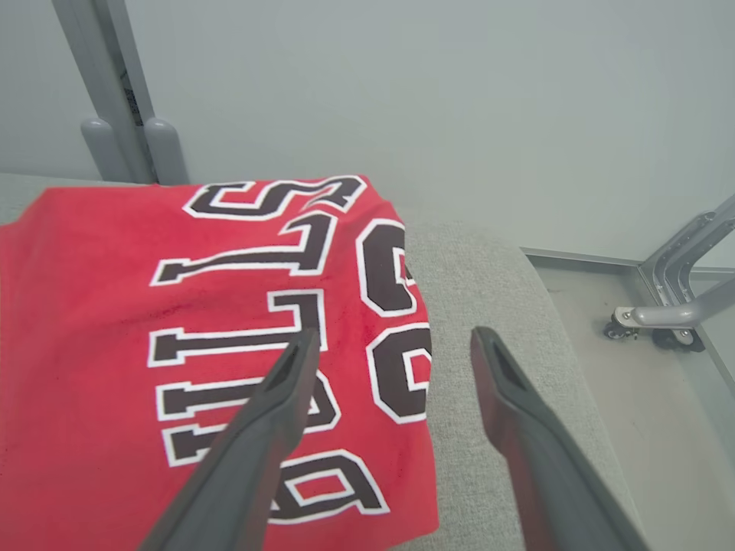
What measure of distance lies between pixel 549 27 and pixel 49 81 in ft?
1.95

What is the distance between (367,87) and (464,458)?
444 mm

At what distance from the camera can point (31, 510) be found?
13.3cm

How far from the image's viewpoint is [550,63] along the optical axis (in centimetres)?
47.2

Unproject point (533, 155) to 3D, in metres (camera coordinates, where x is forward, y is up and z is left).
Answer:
(0.596, 0.194, -0.269)

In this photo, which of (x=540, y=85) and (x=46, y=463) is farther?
(x=540, y=85)

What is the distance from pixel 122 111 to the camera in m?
0.49

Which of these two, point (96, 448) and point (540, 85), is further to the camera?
point (540, 85)

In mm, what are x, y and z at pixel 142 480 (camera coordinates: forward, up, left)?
(142, -76, 83)

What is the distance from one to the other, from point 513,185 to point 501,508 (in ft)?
1.82

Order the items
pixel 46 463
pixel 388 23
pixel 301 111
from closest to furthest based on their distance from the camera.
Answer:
pixel 46 463 → pixel 388 23 → pixel 301 111

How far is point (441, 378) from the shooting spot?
0.25 m

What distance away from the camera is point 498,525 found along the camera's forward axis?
0.21 metres

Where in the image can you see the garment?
(129, 367)

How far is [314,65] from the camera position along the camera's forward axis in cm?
46.0

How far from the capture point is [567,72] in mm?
482

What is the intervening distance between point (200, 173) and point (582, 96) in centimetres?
57.1

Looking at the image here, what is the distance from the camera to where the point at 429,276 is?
30.9cm

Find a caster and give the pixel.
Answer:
(693, 340)
